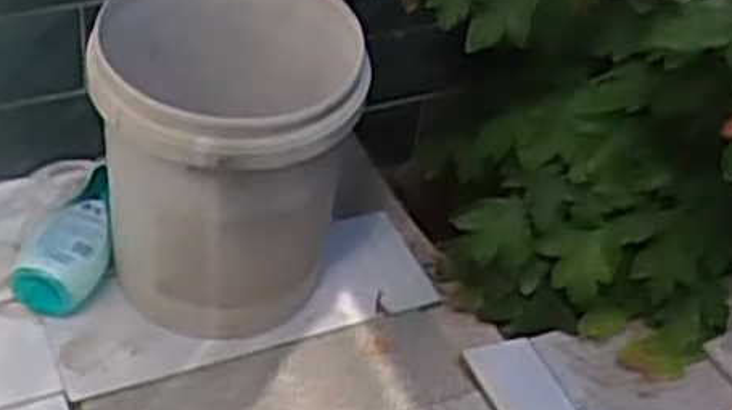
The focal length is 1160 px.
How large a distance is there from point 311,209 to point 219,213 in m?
0.12

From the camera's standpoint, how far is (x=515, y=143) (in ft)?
5.21

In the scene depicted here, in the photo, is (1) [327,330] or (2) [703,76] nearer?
(2) [703,76]

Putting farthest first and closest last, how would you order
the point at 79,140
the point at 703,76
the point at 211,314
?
1. the point at 79,140
2. the point at 211,314
3. the point at 703,76

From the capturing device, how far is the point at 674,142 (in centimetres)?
148.9

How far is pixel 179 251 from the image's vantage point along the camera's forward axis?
4.674 feet

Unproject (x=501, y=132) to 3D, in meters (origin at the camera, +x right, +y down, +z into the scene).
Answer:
(0.192, -0.103, 1.650)

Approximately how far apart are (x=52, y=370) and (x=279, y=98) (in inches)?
18.54

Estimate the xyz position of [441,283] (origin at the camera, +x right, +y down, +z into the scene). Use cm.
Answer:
(11.2, 11.7, 173.0)

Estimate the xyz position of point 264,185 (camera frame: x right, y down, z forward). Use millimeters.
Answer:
(-117, -22, 1327)

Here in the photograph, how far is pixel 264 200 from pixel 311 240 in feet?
0.48

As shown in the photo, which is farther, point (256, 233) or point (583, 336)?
point (583, 336)

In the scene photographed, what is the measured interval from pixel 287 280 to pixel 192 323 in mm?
142

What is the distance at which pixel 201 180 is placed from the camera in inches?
51.14

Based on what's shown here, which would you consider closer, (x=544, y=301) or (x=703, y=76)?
(x=703, y=76)

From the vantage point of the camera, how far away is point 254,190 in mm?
1333

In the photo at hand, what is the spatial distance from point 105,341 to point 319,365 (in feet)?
0.92

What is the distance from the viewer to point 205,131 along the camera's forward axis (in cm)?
124.1

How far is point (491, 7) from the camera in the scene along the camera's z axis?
1316mm

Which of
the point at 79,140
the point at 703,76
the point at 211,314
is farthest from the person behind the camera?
the point at 79,140

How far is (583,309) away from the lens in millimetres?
1597

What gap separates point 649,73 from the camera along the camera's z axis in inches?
60.41

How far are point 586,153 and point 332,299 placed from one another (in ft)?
1.33
